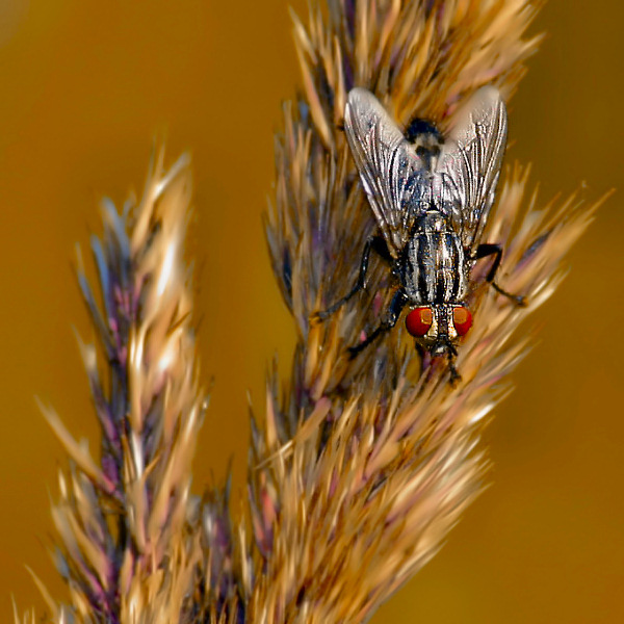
Question: I'm curious how long the fly at pixel (427,211) is. Use millimeters.
Answer: Approximately 11 mm.

Question: Estimate depth: the fly at pixel (427,211). Use millimeters.
Answer: Approximately 56 mm.

